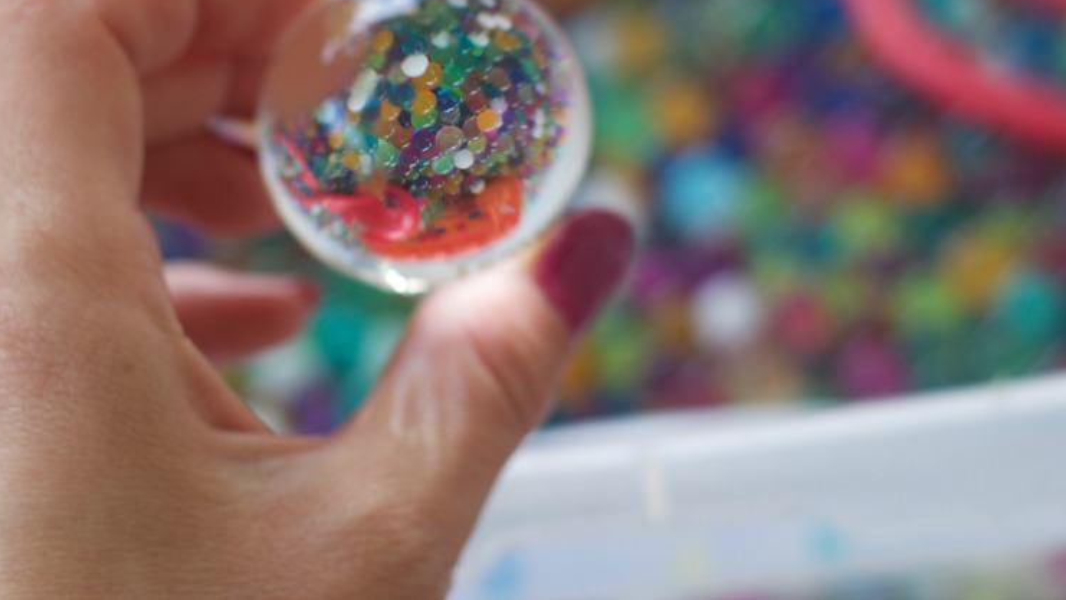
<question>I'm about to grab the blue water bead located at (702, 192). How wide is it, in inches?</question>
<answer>0.6 inches</answer>
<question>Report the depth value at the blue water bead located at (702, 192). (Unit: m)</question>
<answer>0.303 meters</answer>
